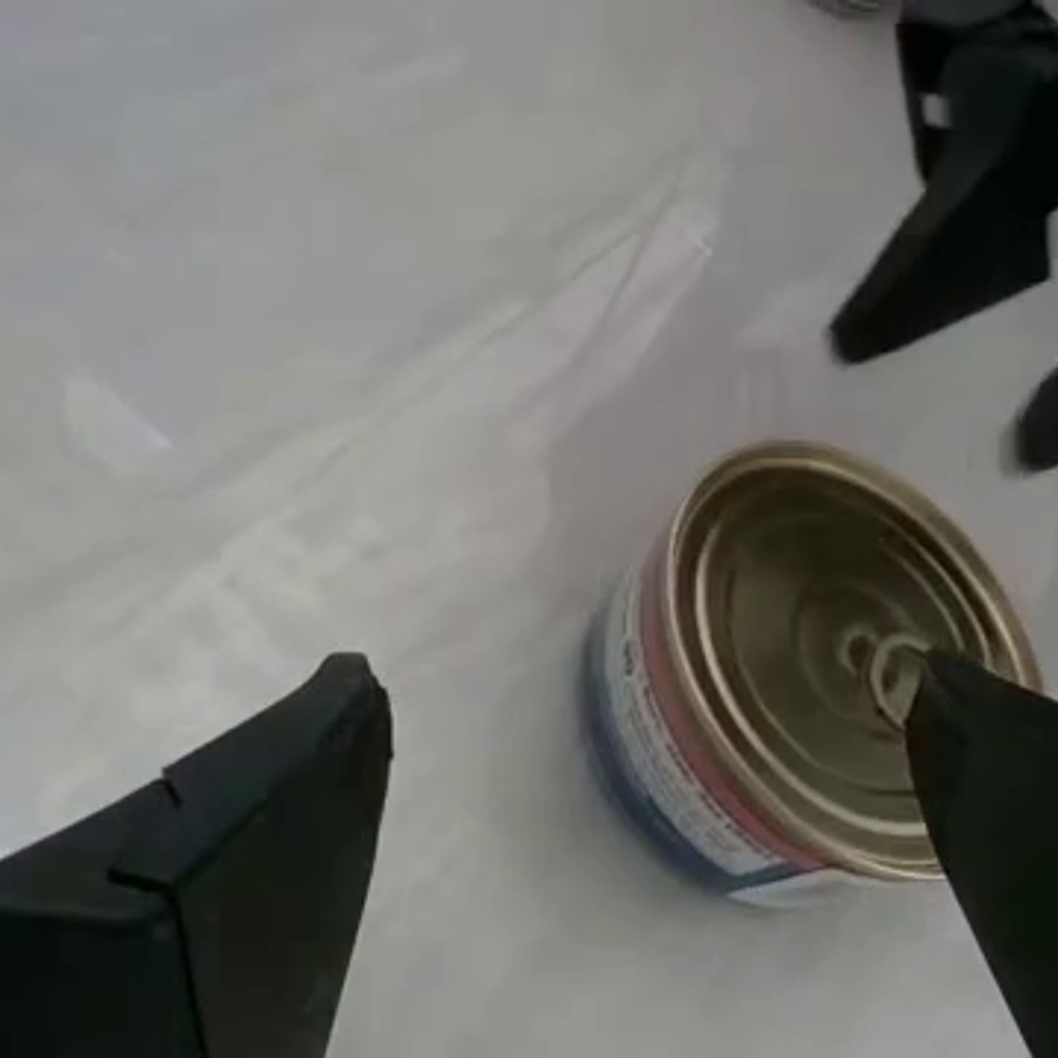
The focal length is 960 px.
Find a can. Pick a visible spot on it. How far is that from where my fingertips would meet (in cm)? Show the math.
Where the fingertips would meet: pixel (646, 704), depth: about 11.0 cm
Can: pixel (815, 574), depth: about 18.1 cm
Ahead = object depth - fingertip depth = 18.1 - 11.0 = 7.1 cm
Right of the fingertips: about 3.9 cm
Down from the fingertips: about -1.2 cm
Straight-line distance = sqrt(ahead^2 + right^2 + down^2) = sqrt(7.1^2 + 3.9^2 + (-1.2)^2) = 8.2 cm
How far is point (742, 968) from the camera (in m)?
0.18
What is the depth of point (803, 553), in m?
0.18
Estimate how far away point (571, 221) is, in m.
0.27
